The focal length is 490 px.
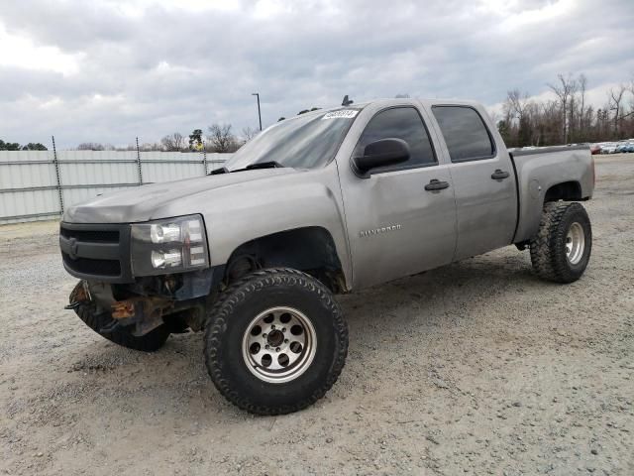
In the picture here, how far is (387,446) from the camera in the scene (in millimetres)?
2584

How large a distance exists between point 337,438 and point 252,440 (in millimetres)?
477

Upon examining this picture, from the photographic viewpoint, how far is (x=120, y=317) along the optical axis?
2.86 metres

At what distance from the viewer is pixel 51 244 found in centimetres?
1138

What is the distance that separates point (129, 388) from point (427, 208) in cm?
260

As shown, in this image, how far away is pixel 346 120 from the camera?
3.70m

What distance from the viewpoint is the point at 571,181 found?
545 centimetres

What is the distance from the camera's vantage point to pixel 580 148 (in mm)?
5625

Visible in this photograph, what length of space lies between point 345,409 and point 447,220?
178 cm

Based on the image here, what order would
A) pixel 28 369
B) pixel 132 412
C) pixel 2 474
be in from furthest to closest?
pixel 28 369 → pixel 132 412 → pixel 2 474

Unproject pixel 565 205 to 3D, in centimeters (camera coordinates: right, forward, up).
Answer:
(262, 512, 34)

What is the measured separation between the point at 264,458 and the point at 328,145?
2.13 meters

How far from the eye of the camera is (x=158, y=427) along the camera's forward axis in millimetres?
2947

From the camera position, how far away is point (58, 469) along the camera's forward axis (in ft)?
8.47

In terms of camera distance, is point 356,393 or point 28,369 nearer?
point 356,393

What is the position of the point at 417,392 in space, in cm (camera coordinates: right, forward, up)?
(65, 314, -100)

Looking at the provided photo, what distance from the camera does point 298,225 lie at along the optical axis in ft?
10.0

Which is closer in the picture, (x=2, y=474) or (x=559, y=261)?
(x=2, y=474)

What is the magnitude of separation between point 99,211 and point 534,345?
324 cm

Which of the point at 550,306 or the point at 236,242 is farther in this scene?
the point at 550,306

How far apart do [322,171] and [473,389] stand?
173cm

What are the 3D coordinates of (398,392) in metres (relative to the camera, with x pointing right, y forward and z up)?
(0.53, 3.17, -1.01)

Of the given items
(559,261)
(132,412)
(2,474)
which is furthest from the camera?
(559,261)
